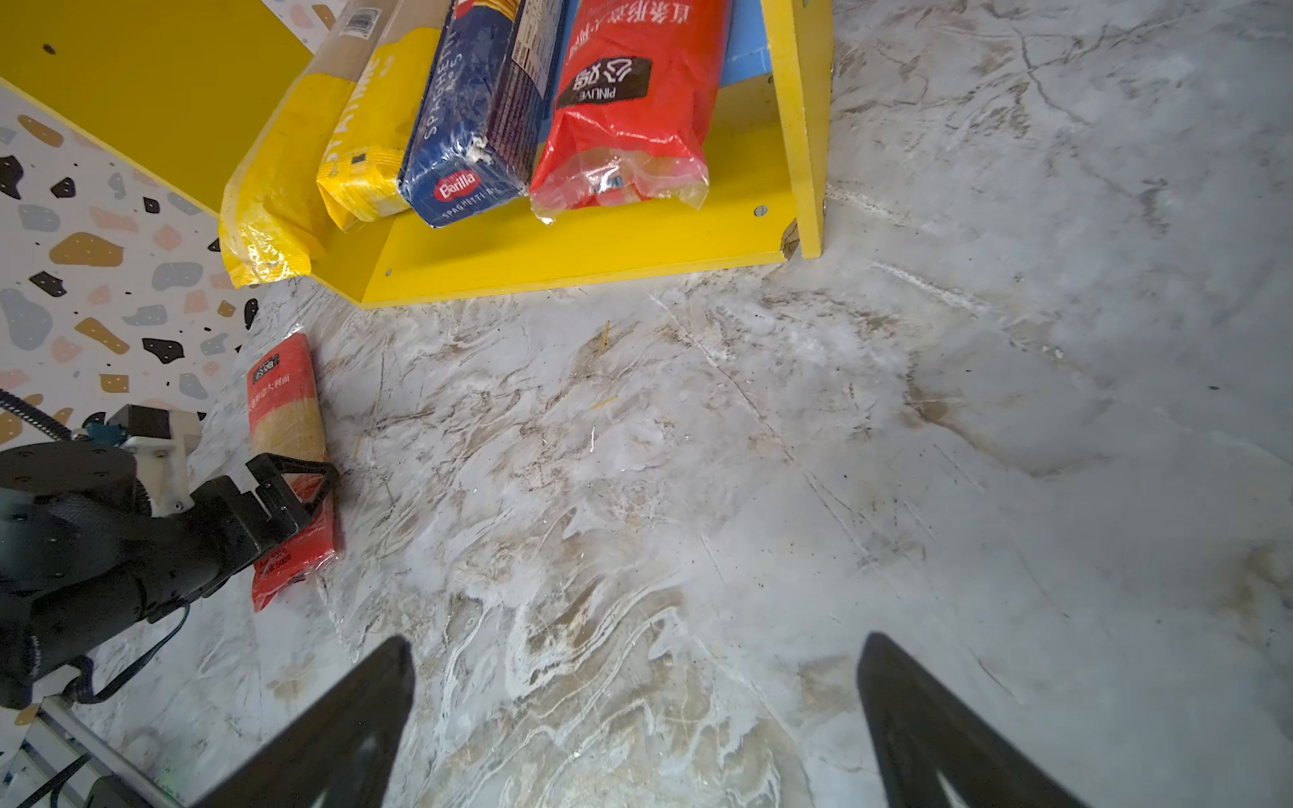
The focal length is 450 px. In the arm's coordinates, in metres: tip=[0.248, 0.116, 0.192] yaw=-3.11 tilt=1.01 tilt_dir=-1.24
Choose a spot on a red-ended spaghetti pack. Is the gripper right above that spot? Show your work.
Red-ended spaghetti pack: at (644, 57)
Going straight down, the gripper lands at: (779, 649)
Error right in the image ~ 0.008 m (measured parallel to the ground, though from here the point appears left of the landing spot)
Error up in the image ~ 0.195 m
Image right, in the arm's axes = (cos(yaw), sin(yaw)) = (cos(-3.11), sin(-3.11)) = (-1.000, -0.032)
Image up, in the arm's axes = (-sin(yaw), cos(yaw)) = (0.032, -1.000)
Move = error right * image right + error up * image up = 0.008 * (-1.000, -0.032) + 0.195 * (0.032, -1.000) = (-0.002, -0.195) m
New position = tip + move = (0.248, 0.116) + (-0.002, -0.195) = (0.246, -0.079) m
Length of the move = sqrt((-0.002)**2 + (-0.195)**2) = 0.195 m
Lined up (within 0.02 m)? 0.195 >= 0.02, so no
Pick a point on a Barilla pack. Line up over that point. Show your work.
Barilla pack: at (469, 158)
Going straight down, the gripper lands at: (779, 649)
Error right in the image ~ -0.080 m
Error up in the image ~ 0.191 m
Image right, in the arm's axes = (cos(yaw), sin(yaw)) = (cos(-3.11), sin(-3.11)) = (-1.000, -0.032)
Image up, in the arm's axes = (-sin(yaw), cos(yaw)) = (0.032, -1.000)
Move = error right * image right + error up * image up = -0.080 * (-1.000, -0.032) + 0.191 * (0.032, -1.000) = (0.086, -0.188) m
New position = tip + move = (0.248, 0.116) + (0.086, -0.188) = (0.334, -0.072) m
Length of the move = sqrt(0.086**2 + (-0.188)**2) = 0.207 m
Lined up to begin with (within 0.02 m)? 0.207 >= 0.02, so no
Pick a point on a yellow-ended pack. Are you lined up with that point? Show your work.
Yellow-ended pack: at (276, 217)
Going straight down, the gripper lands at: (779, 649)
Error right in the image ~ -0.246 m
Error up in the image ~ 0.232 m
Image right, in the arm's axes = (cos(yaw), sin(yaw)) = (cos(-3.11), sin(-3.11)) = (-1.000, -0.032)
Image up, in the arm's axes = (-sin(yaw), cos(yaw)) = (0.032, -1.000)
Move = error right * image right + error up * image up = -0.246 * (-1.000, -0.032) + 0.232 * (0.032, -1.000) = (0.253, -0.224) m
New position = tip + move = (0.248, 0.116) + (0.253, -0.224) = (0.501, -0.108) m
Length of the move = sqrt(0.253**2 + (-0.224)**2) = 0.338 m
Lined up (within 0.02 m)? 0.338 >= 0.02, so no
